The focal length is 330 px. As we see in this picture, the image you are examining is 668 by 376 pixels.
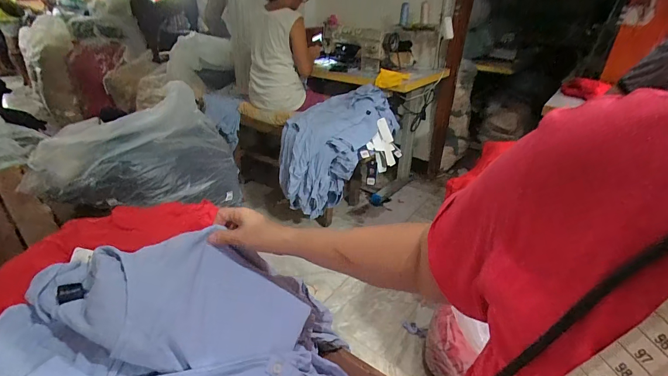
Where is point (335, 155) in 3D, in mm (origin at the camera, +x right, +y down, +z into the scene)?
(6, -142, 1425)

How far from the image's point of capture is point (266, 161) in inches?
79.86

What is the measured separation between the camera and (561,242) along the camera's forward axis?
6.70 inches

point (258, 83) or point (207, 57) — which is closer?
point (258, 83)

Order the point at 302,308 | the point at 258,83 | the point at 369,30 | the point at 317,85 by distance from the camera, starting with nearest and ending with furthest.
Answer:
1. the point at 302,308
2. the point at 258,83
3. the point at 317,85
4. the point at 369,30

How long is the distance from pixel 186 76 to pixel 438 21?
1.77 m

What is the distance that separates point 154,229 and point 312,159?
3.018ft

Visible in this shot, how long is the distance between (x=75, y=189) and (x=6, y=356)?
0.65m

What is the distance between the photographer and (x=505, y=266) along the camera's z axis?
7.77 inches

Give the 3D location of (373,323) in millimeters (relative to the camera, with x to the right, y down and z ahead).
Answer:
(163, 560, 1348)

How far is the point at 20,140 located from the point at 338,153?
48.87 inches

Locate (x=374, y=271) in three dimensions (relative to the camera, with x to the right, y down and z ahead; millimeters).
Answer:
(53, 109, 427)

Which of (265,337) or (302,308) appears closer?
(265,337)

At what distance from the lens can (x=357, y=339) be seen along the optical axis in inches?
44.65

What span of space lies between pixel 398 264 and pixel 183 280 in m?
0.27

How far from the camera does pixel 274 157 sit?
1.97 meters

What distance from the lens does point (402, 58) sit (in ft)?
7.64

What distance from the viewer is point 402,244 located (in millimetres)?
420

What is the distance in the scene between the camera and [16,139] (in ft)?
4.08

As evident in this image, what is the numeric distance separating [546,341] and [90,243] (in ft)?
2.04

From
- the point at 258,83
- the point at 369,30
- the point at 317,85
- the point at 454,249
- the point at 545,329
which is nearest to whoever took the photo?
the point at 545,329

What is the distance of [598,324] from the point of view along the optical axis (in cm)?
14.9

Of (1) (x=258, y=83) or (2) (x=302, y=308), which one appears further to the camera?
(1) (x=258, y=83)
